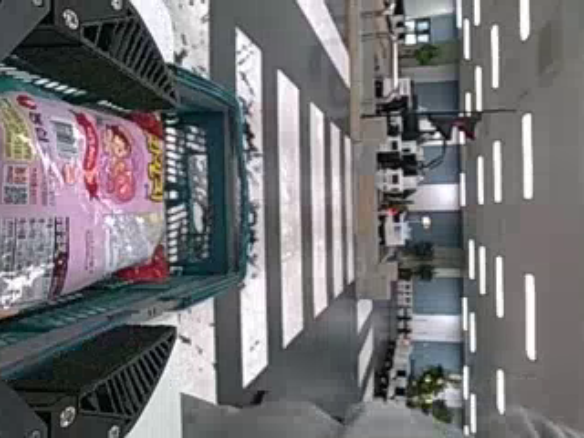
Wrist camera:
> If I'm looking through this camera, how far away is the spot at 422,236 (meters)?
13.847 m.
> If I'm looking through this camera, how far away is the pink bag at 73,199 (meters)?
0.284 m.
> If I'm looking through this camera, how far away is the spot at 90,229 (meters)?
0.297 m.
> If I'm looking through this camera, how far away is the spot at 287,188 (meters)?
3.380 m.
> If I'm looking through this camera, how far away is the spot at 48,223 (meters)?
0.266 m.
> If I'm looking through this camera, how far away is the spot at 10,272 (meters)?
0.244 m.
